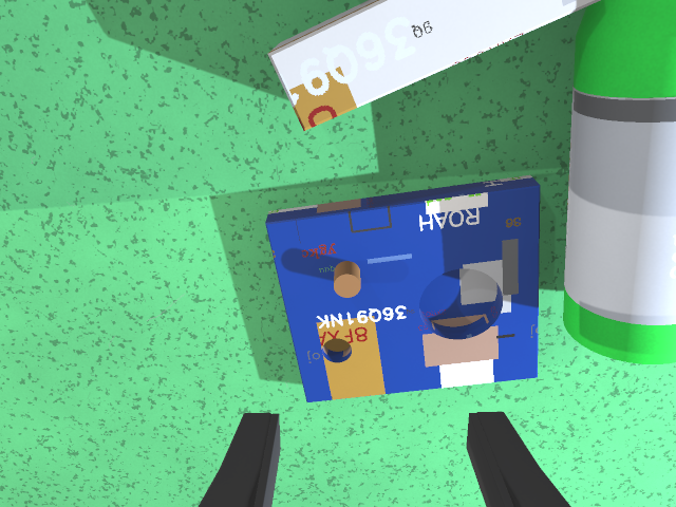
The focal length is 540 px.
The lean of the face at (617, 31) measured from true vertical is 31°.
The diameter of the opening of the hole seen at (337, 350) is 1 cm.
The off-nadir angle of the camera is 27°.
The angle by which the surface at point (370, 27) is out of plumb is 90°.
